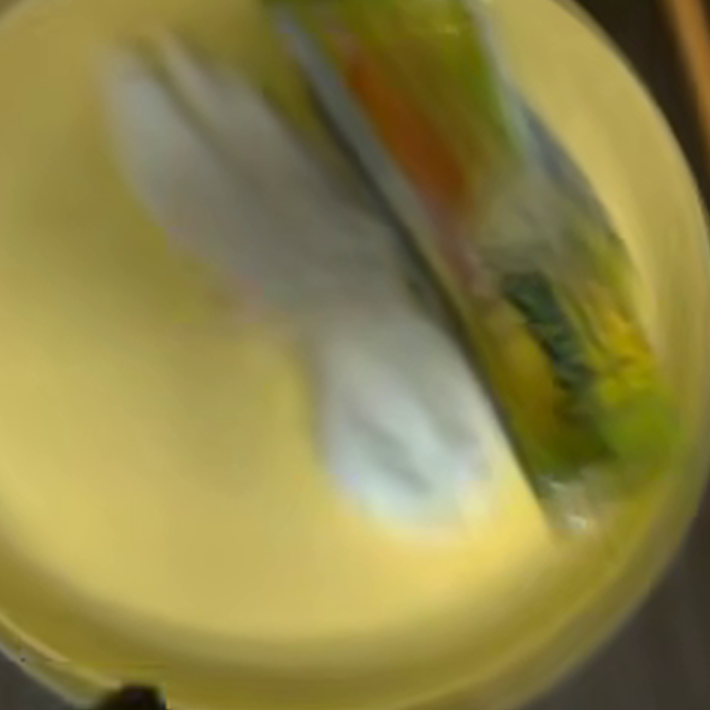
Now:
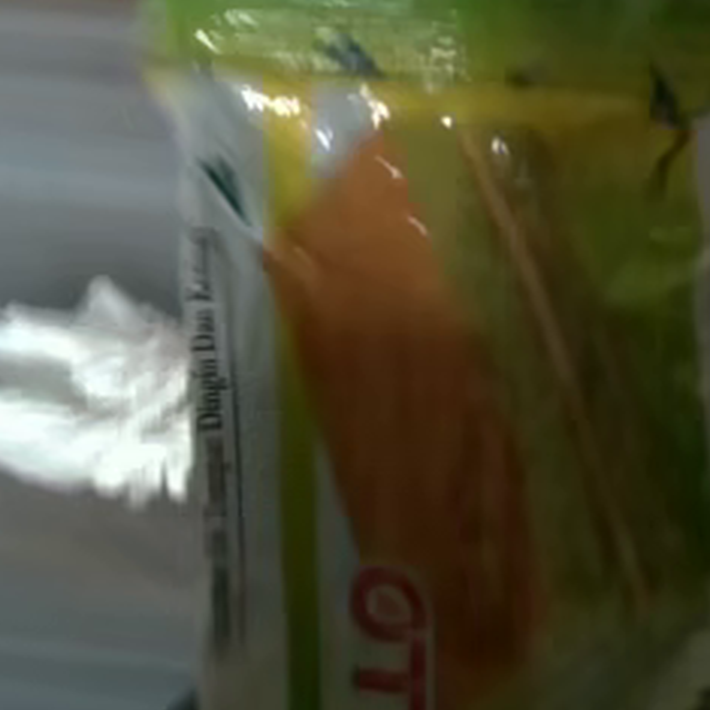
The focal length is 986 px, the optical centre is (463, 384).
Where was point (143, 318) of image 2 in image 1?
out of view
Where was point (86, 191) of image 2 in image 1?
out of view
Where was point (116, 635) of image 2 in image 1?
out of view
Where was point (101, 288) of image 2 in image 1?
out of view
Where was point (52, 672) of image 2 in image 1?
out of view
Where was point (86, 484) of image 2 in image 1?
out of view
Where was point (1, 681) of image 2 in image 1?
out of view
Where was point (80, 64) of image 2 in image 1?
out of view
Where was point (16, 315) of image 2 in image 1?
out of view
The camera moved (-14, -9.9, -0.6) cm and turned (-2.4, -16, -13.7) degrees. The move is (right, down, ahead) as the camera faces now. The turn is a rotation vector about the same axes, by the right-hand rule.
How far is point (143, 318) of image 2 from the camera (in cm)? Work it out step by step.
Match in image 1: out of view, so can't triangulate
Depth by eye ~ 24.4 cm
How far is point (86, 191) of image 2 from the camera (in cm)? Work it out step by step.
Match in image 1: out of view, so can't triangulate
Depth by eye ~ 25.3 cm
